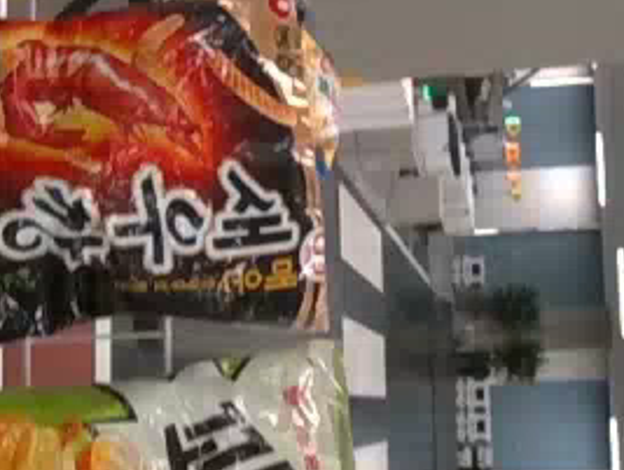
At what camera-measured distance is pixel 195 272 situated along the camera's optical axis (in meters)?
0.413

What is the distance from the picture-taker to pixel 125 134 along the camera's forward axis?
0.408 metres

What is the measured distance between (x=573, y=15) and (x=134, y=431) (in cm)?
191.8

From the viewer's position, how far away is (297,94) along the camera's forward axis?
17.47 inches

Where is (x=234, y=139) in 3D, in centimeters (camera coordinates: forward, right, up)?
(42.0, -3.4, 4.2)

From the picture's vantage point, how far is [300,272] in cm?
42.8

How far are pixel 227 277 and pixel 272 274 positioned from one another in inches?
0.80

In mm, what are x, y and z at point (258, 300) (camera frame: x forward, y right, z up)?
(424, -24, -30)

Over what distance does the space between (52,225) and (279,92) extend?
0.119 meters

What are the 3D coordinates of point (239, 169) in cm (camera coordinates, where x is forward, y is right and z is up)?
(41.8, -3.2, 2.9)

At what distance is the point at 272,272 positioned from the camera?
16.63 inches

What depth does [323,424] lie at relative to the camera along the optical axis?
43.9cm

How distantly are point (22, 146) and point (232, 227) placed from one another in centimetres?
9.5

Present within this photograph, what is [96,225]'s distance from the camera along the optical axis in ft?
1.321

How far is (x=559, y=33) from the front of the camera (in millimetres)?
2198

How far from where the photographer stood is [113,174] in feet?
1.328
